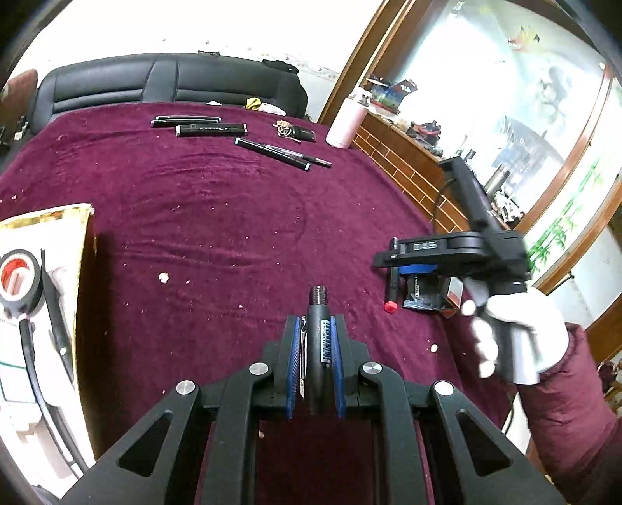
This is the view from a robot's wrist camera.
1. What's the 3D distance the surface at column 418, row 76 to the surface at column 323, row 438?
1602 mm
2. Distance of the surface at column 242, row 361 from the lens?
165 mm
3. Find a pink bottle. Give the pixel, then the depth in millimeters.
column 345, row 122, 539 mm
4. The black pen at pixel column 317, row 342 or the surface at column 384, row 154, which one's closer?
the black pen at pixel column 317, row 342
